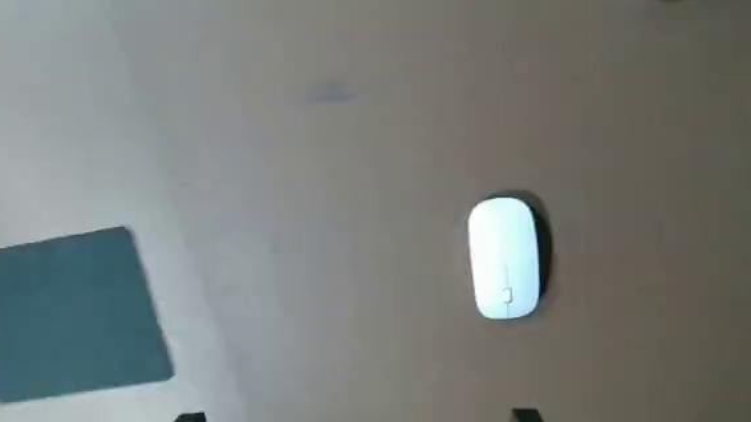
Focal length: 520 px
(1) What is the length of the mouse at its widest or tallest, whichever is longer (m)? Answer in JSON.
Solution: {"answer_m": 0.11}
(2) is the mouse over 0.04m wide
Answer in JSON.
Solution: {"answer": true}
